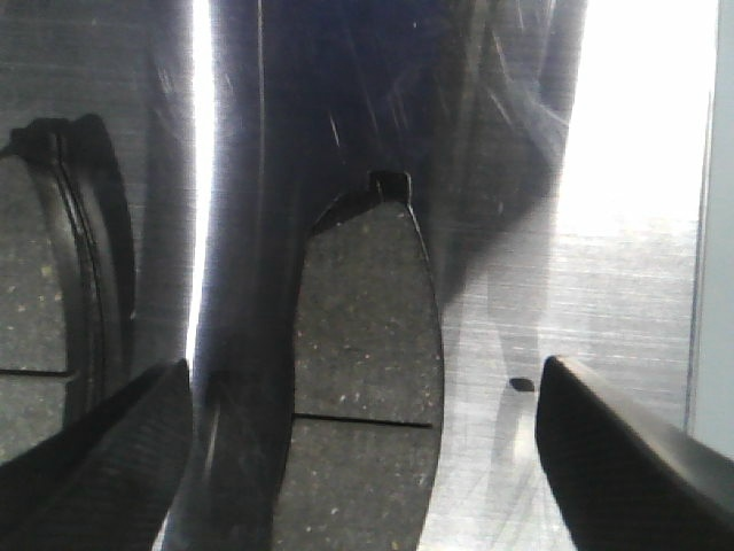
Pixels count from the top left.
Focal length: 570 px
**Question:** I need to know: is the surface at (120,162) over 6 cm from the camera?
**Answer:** Yes

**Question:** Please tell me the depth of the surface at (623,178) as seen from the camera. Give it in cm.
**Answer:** 13.8 cm

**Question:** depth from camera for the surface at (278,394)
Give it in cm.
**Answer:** 14.1 cm

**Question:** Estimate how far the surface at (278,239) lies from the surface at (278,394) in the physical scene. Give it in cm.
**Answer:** 3.8 cm

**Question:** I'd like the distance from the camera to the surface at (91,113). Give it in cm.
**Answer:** 14.0 cm

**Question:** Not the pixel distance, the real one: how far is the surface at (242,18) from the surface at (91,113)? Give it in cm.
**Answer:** 4.4 cm

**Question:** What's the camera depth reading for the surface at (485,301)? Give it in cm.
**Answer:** 13.8 cm

